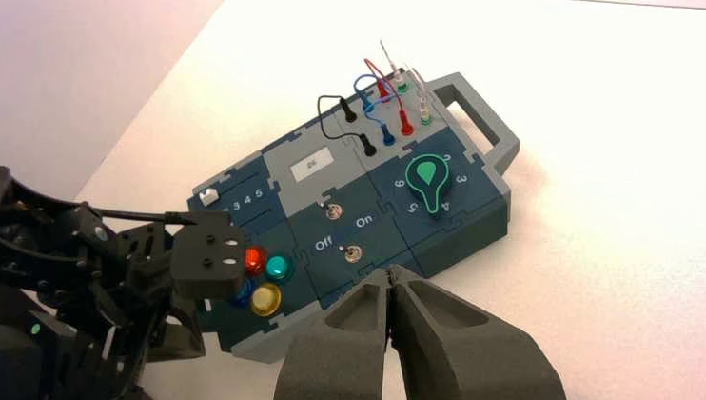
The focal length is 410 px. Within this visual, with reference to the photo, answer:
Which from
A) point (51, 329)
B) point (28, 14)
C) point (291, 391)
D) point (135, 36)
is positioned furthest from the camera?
point (135, 36)

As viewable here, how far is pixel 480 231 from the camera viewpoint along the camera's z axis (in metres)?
0.403

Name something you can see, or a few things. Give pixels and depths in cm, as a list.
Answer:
- box (460, 220): 38.4 cm

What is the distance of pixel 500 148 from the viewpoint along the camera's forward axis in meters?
0.407

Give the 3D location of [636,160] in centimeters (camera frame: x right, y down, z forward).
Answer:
(31.4, -4.4, 43.7)

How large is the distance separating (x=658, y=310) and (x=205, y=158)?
2.060 feet

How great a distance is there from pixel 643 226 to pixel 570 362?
161 mm

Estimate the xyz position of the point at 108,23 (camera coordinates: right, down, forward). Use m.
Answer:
(-0.416, -0.302, 0.704)

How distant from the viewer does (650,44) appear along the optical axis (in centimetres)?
49.4

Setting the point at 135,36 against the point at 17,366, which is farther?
the point at 135,36

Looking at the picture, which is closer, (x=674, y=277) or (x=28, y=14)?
(x=674, y=277)

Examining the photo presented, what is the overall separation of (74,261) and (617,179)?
1.644ft

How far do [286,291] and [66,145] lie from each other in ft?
1.826

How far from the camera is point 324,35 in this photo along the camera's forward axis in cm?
70.5

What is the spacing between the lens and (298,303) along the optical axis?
0.400 meters

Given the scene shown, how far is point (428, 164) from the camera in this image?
1.304 ft

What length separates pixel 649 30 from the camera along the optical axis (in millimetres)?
504

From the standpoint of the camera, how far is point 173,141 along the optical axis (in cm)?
70.9
